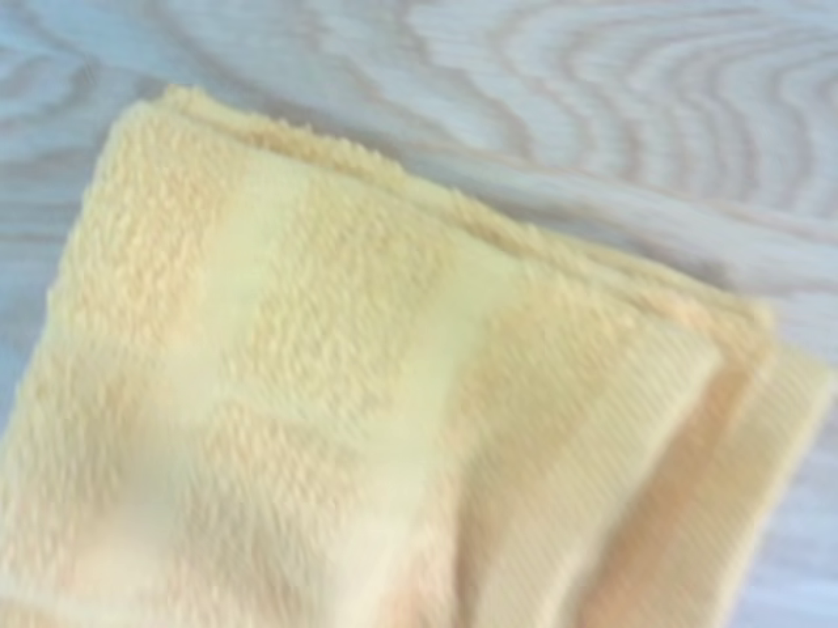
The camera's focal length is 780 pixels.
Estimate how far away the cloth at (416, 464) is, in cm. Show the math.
True size: about 17.3 cm
Edge pixels: (40, 338), (740, 573)
Size in the image = sqrt((740 - 40)^2 + (573 - 338)^2) = 738 px
Distance from the camera = focal length * true size / size in the image = 780 * 17.3 / 738 = 18.3 cm
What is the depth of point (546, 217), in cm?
20.0
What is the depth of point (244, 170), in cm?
18.2
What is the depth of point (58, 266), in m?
0.179
